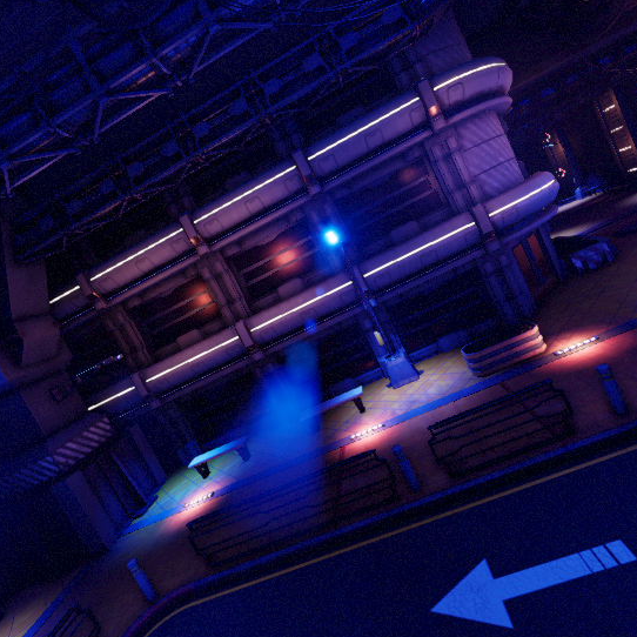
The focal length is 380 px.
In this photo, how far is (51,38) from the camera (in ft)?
27.6

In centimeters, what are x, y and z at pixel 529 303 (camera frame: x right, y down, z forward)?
(800, -59, 1430)

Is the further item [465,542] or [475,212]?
[475,212]

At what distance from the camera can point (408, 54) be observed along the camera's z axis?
13.2 m

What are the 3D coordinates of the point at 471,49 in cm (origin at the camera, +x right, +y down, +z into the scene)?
(834, -1463, 2001)

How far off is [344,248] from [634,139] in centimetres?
2855

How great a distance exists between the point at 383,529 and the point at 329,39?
12.8m

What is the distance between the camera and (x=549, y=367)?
10416 mm

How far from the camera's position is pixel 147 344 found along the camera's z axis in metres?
16.6

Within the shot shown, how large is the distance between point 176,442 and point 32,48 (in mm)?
14585

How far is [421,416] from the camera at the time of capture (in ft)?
36.7

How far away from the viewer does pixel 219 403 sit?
55.4 feet

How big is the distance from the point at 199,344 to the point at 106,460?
530cm

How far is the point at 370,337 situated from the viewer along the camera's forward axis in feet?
50.1

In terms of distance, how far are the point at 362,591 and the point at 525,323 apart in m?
8.76

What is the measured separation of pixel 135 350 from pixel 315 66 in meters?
13.2

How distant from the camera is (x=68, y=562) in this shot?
1297 centimetres

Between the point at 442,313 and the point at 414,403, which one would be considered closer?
the point at 414,403

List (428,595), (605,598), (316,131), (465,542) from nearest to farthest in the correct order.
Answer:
(605,598) < (428,595) < (465,542) < (316,131)

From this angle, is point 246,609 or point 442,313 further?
point 442,313

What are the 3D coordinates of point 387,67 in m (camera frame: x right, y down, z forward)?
(2.52, -9.21, 13.49)

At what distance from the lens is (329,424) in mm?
13771

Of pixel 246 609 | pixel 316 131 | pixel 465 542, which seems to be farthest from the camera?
pixel 316 131
